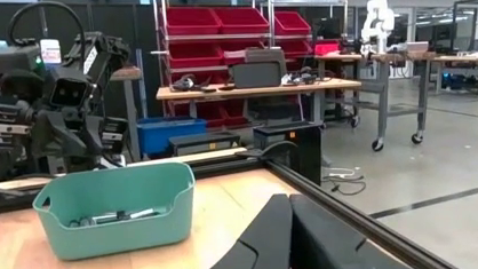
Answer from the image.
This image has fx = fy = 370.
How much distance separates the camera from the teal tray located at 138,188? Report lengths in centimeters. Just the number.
58.5

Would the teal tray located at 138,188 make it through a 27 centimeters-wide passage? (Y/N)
Y

